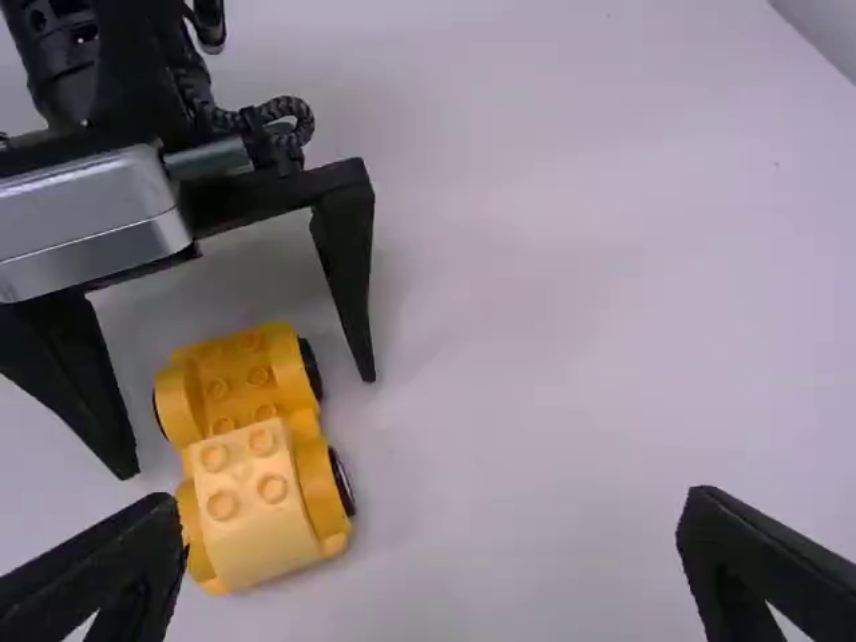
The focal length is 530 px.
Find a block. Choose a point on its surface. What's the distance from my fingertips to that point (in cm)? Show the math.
Where the fingertips would meet: pixel (433, 519), depth ≈ 9.5 cm
Block: pixel (248, 514), depth ≈ 16.6 cm
Forward = object depth - fingertip depth = 16.6 - 9.5 = 7.1 cm
Right of the fingertips ≈ -5.9 cm
Down from the fingertips ≈ 2.5 cm
Total distance = √(forward² + right² + down²) = √(7.1² + (-5.9)² + 2.5²) = 9.6 cm
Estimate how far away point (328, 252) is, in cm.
19.4
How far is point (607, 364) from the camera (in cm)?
23.4
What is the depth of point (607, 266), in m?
0.257
